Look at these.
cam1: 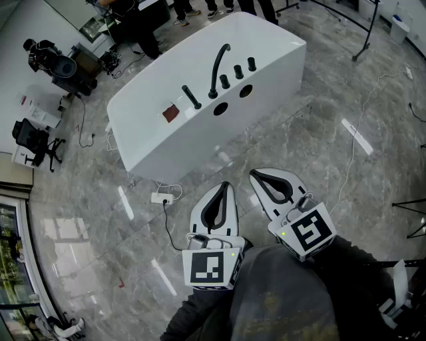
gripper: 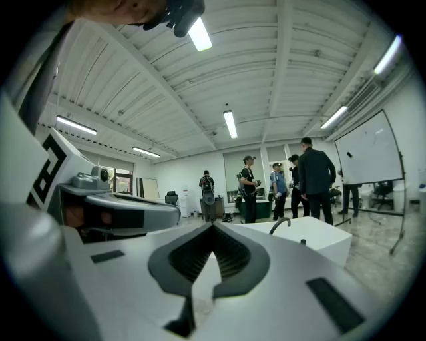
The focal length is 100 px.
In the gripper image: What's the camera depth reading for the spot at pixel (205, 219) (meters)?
3.24
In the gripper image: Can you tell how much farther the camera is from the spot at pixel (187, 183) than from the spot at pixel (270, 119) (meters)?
2.10
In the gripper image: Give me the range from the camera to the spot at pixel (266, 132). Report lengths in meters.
2.95
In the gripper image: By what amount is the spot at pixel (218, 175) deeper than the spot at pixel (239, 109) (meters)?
1.90
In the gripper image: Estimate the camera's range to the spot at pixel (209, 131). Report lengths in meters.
2.71
